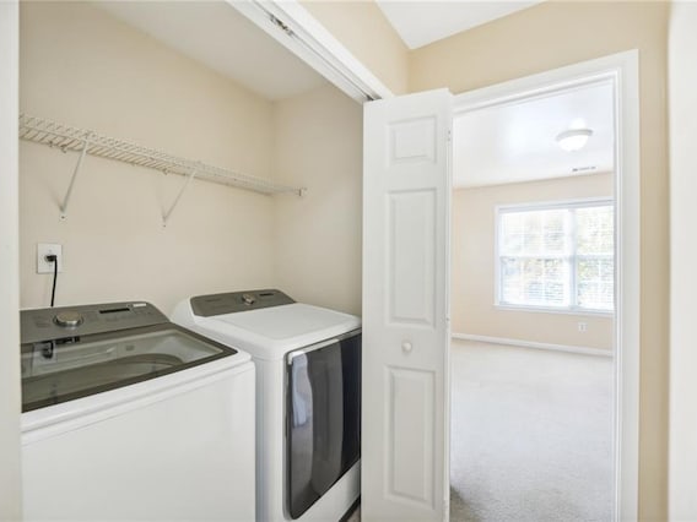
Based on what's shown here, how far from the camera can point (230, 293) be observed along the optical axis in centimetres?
188

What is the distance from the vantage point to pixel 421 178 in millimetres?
1556

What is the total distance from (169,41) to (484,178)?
432 cm

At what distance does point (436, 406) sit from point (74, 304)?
1.63 m

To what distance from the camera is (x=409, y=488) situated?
1590 millimetres

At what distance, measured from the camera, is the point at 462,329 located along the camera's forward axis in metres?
5.74

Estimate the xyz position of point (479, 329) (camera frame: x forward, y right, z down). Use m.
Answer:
(5.57, 2.15, 1.12)

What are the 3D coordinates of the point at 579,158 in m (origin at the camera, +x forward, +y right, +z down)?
(3.97, 2.72, -1.21)

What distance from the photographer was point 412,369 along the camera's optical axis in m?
1.59

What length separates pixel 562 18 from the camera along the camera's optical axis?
57.5 inches

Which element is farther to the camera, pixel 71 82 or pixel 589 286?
pixel 589 286

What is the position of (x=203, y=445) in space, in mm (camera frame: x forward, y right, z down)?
(1045, -445, 565)

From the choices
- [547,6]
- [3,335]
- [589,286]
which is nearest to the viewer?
[3,335]

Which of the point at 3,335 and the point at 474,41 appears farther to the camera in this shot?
the point at 474,41

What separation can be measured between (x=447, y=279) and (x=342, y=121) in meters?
1.20

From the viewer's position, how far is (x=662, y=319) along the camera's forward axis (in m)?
1.26

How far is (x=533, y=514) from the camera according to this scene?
1.76 m

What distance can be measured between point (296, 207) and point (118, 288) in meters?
1.12

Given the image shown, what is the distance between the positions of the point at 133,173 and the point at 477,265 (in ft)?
16.6

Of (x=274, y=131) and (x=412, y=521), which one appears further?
(x=274, y=131)

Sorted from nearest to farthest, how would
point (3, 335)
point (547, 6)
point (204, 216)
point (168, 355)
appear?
1. point (3, 335)
2. point (168, 355)
3. point (547, 6)
4. point (204, 216)

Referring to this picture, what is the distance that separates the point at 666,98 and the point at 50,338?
92.4 inches

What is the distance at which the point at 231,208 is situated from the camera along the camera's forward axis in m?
2.10
